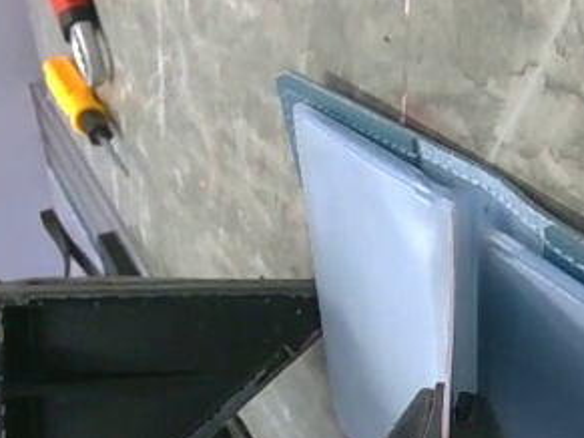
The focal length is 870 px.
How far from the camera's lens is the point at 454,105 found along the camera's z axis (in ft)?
0.540

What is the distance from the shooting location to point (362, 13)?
19.1 cm

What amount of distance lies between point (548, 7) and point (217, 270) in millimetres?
255

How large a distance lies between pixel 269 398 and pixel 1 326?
0.148 meters

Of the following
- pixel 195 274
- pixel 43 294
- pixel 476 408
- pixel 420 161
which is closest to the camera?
pixel 476 408

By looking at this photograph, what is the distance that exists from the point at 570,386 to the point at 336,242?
8.4 centimetres

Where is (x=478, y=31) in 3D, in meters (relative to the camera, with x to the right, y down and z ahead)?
(0.032, -0.033, 0.151)

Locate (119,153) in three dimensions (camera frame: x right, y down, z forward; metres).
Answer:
(-0.087, -0.033, 0.492)

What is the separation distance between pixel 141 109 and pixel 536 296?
0.990 feet

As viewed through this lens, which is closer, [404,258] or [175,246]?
[404,258]

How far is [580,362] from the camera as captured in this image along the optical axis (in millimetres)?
133

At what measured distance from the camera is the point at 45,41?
24.78 inches

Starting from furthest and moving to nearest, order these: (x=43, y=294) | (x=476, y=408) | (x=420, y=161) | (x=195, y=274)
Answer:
(x=195, y=274), (x=43, y=294), (x=420, y=161), (x=476, y=408)

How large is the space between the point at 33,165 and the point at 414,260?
0.631 meters

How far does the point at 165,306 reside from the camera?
0.235 m

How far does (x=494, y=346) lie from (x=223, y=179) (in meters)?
0.181

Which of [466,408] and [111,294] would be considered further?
[111,294]

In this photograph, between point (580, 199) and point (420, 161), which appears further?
point (420, 161)

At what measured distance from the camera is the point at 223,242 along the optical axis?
1.147ft

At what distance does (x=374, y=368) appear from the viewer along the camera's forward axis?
8.16 inches

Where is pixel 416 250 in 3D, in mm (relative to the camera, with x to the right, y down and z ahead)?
(24, 6, 170)

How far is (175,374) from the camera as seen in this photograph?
0.236m

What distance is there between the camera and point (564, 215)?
0.140m
